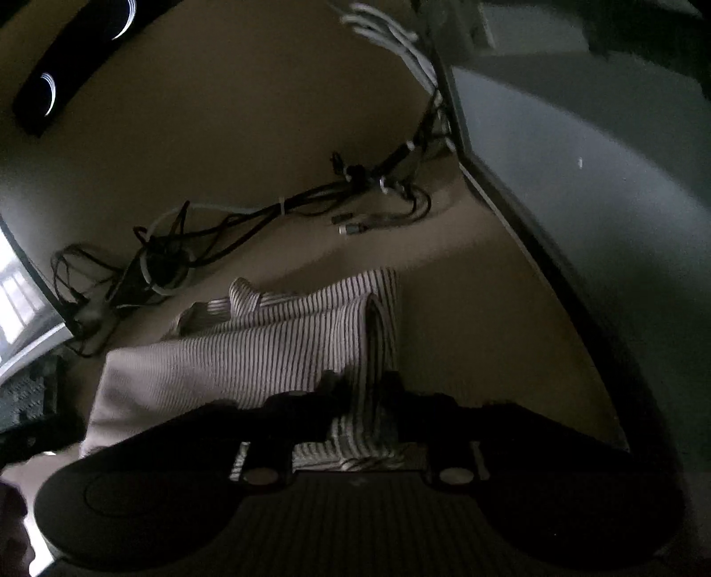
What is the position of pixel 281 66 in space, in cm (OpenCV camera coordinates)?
(-8.1, -23.7, 26.2)

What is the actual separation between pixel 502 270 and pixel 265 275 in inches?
8.27

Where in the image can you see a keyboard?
(27, 395)

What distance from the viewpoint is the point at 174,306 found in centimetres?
33.2

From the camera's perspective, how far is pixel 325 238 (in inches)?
12.30

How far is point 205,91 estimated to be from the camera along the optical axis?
0.26m

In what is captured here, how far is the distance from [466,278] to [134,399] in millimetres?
259

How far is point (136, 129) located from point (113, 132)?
0.03 metres

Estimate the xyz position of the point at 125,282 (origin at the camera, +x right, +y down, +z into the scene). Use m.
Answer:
(-0.315, -0.028, 0.356)

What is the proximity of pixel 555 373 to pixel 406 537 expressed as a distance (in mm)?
156

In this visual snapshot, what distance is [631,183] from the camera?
0.283 ft

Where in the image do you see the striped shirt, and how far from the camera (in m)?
(249, 355), 0.177 m

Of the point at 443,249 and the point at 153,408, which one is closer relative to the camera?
the point at 153,408

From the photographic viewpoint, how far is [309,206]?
35.5 centimetres

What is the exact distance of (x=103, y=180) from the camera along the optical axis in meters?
0.30

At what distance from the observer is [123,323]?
36.0 centimetres

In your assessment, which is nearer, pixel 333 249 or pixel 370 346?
pixel 370 346

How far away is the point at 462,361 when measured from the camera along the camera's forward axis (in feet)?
0.61

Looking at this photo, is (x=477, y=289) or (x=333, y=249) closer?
(x=477, y=289)
